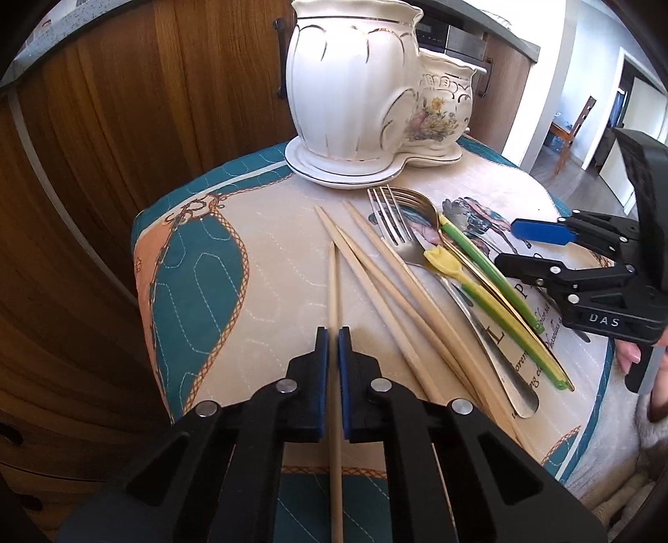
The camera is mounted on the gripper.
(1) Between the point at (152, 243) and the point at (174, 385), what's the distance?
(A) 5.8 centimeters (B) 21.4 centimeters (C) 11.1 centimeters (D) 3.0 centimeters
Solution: C
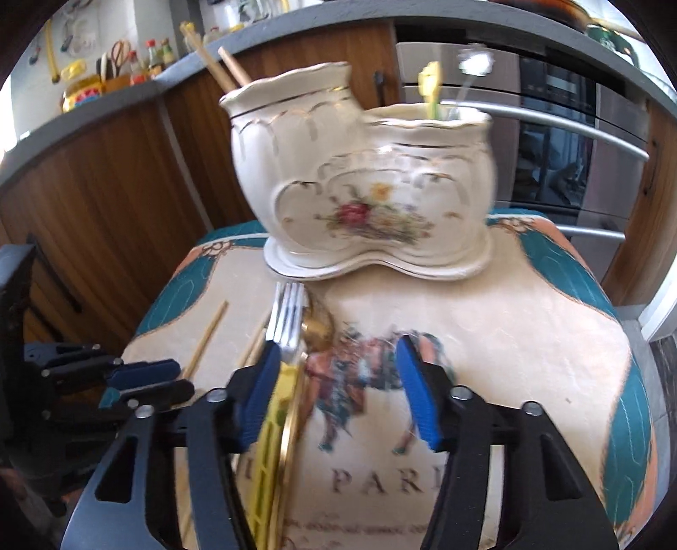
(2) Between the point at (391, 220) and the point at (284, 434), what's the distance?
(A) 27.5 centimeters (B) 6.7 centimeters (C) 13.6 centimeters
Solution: C
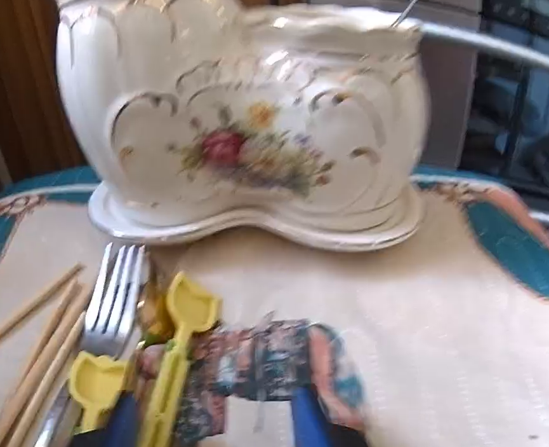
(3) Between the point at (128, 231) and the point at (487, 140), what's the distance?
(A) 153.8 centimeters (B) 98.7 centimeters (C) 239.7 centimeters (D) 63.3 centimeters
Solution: A
